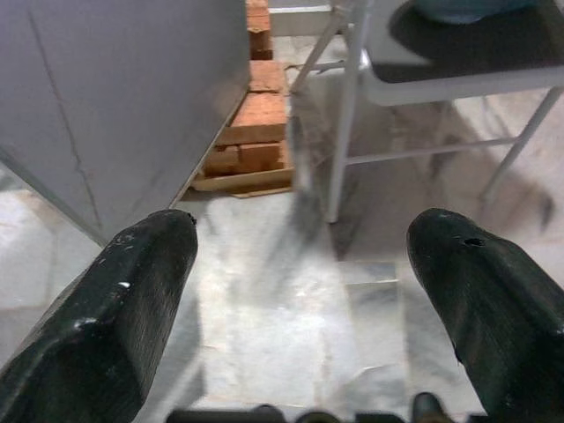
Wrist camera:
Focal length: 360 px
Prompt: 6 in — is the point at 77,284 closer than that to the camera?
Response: Yes

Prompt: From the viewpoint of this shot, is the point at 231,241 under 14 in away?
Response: No

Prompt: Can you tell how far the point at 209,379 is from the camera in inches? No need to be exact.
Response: 28 in

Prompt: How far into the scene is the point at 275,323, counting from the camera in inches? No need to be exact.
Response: 30 in

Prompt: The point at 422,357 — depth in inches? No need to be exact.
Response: 28 in

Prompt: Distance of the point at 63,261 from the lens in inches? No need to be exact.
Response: 32 in

